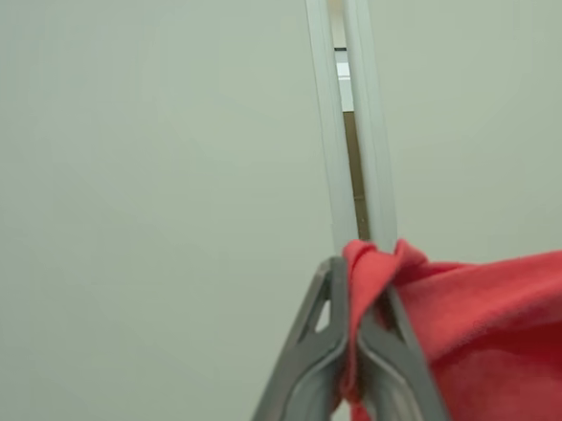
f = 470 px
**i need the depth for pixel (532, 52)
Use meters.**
0.75 meters.

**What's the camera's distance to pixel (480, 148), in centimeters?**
70 centimeters.

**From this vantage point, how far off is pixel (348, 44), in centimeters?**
71 centimeters.

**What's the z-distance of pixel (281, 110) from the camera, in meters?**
0.65 meters.

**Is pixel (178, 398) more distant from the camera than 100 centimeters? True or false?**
False.

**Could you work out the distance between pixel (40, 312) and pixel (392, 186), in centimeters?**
47 centimeters.

